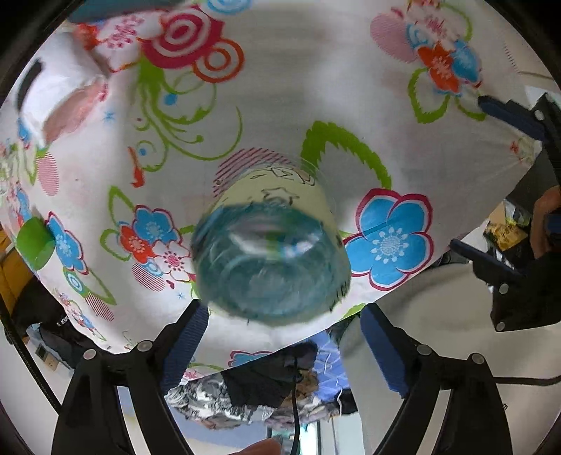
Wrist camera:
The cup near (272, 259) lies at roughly 71 mm from the camera.
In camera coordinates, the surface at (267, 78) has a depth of 93 mm.
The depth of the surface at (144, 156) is 115 mm.
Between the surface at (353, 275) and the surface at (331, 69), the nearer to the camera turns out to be the surface at (331, 69).
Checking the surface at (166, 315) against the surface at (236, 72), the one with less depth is the surface at (236, 72).
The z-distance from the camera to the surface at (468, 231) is 141 mm.
